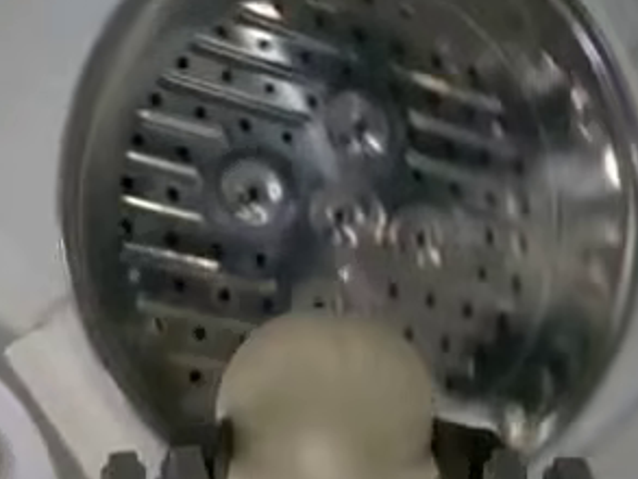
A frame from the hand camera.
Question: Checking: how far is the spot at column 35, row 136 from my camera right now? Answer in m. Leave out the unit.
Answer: 0.487

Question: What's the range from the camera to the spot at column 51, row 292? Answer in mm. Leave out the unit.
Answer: 487

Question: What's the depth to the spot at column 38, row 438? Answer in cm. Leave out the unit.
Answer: 46.0

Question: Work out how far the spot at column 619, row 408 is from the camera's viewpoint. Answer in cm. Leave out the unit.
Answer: 61.6

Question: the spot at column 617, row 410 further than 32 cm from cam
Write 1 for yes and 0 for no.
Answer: 1

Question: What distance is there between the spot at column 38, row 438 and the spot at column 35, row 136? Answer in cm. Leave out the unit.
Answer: 20.4

